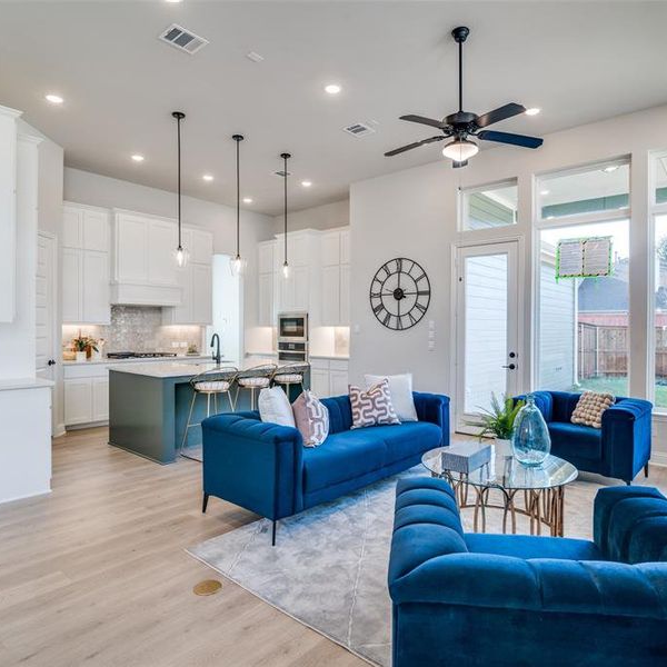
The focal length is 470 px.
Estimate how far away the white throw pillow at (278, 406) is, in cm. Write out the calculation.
Endpoints: (276, 385), (276, 424)
Actual size ≈ 28.1 cm
Size in the image = 424 - 385 = 39 px
Distance = focal length × actual size / size in the image = 470 × 28.1 / 39 = 338.6 cm
